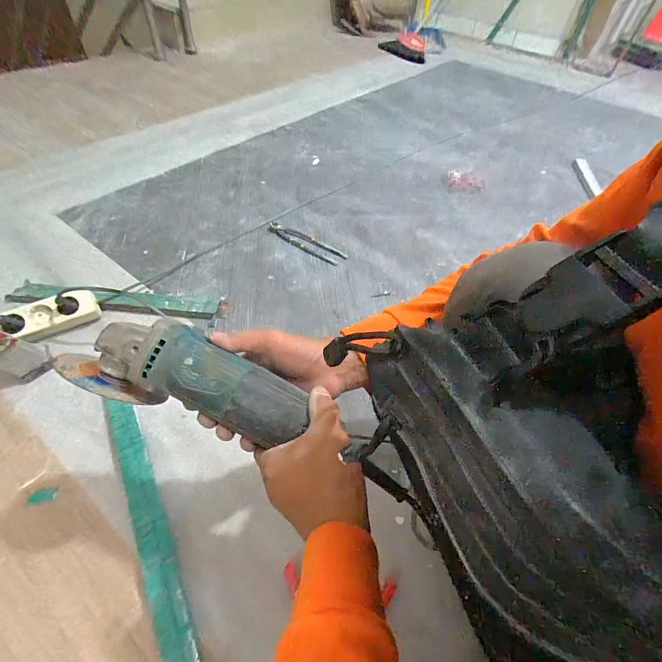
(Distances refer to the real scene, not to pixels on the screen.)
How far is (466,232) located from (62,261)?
1136 mm

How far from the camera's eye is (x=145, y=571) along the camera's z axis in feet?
1.46

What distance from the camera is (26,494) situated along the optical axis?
1.656ft

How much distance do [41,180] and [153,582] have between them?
1182 mm

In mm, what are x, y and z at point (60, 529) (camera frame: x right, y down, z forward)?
(-377, 276, 485)

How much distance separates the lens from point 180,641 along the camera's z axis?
0.41 m

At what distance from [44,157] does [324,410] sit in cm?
136.0

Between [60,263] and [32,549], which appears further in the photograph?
[60,263]

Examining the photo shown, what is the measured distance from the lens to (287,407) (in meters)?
0.30

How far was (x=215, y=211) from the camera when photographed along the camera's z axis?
0.96 m

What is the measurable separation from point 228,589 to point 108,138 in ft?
4.76

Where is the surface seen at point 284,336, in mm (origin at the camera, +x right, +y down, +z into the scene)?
(-46, 5, 339)

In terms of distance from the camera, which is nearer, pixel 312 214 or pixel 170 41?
pixel 312 214

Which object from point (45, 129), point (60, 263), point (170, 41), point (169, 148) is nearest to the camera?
point (60, 263)

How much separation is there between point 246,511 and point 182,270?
56.4 centimetres

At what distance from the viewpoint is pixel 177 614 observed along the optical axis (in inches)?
16.58

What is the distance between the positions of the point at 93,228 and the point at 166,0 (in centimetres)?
157.8

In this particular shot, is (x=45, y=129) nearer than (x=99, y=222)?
No

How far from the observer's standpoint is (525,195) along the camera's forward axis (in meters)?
1.30

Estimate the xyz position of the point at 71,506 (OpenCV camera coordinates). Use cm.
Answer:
(-37.6, 25.3, 50.3)

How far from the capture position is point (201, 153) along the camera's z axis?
1.44m

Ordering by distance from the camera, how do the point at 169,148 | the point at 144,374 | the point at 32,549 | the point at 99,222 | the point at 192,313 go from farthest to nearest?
1. the point at 169,148
2. the point at 99,222
3. the point at 192,313
4. the point at 32,549
5. the point at 144,374

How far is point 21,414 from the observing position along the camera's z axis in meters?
0.57
